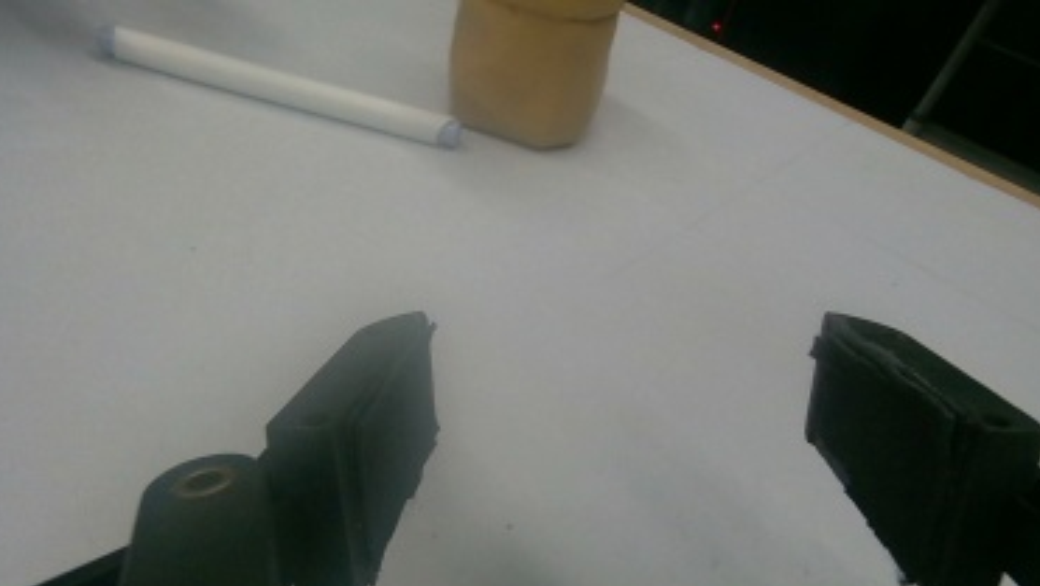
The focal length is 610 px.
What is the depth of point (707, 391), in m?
0.184
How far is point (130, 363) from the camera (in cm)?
14.6
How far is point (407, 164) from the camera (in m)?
0.239
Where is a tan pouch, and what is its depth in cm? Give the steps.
Location: (531, 46)
Endpoints: (452, 74), (604, 74)
Span in pixels = 604 - 452 = 152 px
Physical span ~ 6.4 cm
Depth = focal length * physical span / span in pixels = 610 * 6.4 / 152 = 25.7 cm
